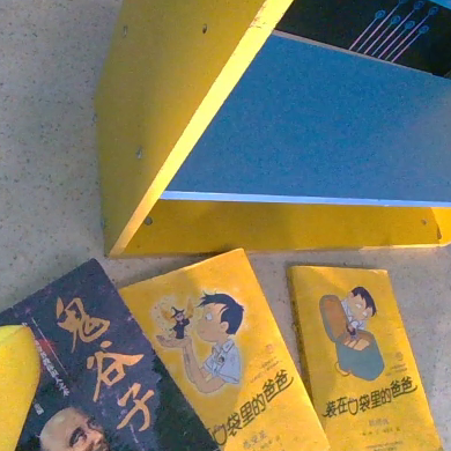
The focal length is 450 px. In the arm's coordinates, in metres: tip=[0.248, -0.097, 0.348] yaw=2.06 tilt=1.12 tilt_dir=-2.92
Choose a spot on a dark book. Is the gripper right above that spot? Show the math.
Dark book: pixel (109, 405)
Spot straight below the gripper: (41, 442)
Gap right in the picture ≈ 0.044 m
Gap up in the picture ≈ 0.028 m
Picture right, in the arm's axes = (cos(yaw), sin(yaw)) = (cos(2.06), sin(2.06)) = (-0.470, 0.883)
Picture up, in the arm's axes = (-sin(yaw), cos(yaw)) = (-0.883, -0.470)
Move = gap right * picture right + gap up * picture up = 0.044 * (-0.470, 0.883) + 0.028 * (-0.883, -0.470) = (-0.045, 0.026) m
New position = tip + move = (0.248, -0.097) + (-0.045, 0.026) = (0.203, -0.071) m
Length of the move = sqrt((-0.045)^2 + 0.026^2) = 0.052 m
Lined up (within 0.02 m)? 0.052 >= 0.02, so no
